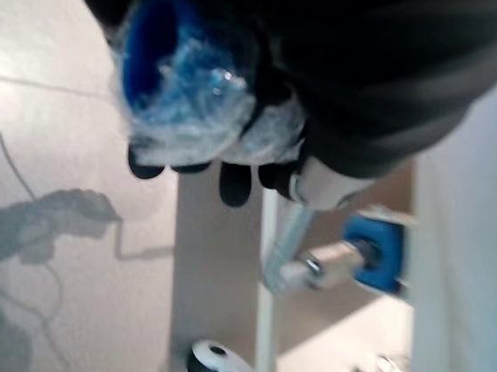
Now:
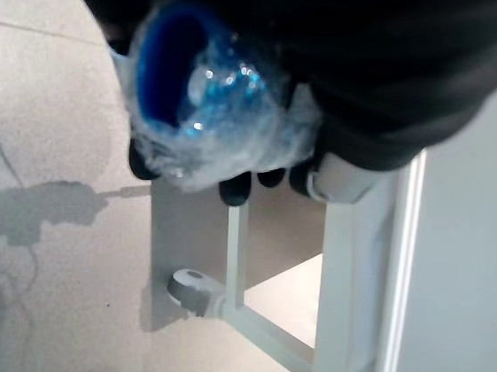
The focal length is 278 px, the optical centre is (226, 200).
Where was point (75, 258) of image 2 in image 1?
[88, 332]
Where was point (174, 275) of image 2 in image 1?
[194, 349]
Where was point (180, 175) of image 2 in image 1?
moved
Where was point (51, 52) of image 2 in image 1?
[86, 114]
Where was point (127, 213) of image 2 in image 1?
[148, 279]
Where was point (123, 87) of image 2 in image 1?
moved
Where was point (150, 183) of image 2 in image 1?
[175, 245]
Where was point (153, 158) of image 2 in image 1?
moved
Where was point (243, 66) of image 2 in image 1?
moved
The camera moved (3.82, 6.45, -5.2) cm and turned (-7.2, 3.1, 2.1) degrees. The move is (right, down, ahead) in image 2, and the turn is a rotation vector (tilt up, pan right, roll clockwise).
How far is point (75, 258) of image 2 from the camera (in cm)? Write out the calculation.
Same point in image 1: (88, 332)
Lens distortion: small
Without the rotation = (88, 332) rotated by (7.2, -3.1, -2.1) degrees = (81, 299)
Parallax in y = 299 - 258 = 41 px
Pixels from centre = 299 - 200 = 99 px
Depth = (focal length × move down - pixels from centre × move ahead) / parallax = (278 × 6.45 - 99 × (-5.2)) / 41 = (1793.1 - (-514.8)) / 41 = 2307.9 / 41 = 56.3 cm
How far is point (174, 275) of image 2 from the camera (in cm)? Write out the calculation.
Same point in image 1: (194, 349)
Lens distortion: small
Without the rotation = (194, 349) rotated by (7.2, -3.1, -2.1) degrees = (185, 309)
Parallax in y = 309 - 275 = 34 px
Pixels from centre = 309 - 200 = 109 px
Depth = (focal length × move down - pixels from centre × move ahead) / parallax = (278 × 6.45 - 109 × (-5.2)) / 34 = (1793.1 - (-566.8)) / 34 = 2359.9 / 34 = 69.4 cm
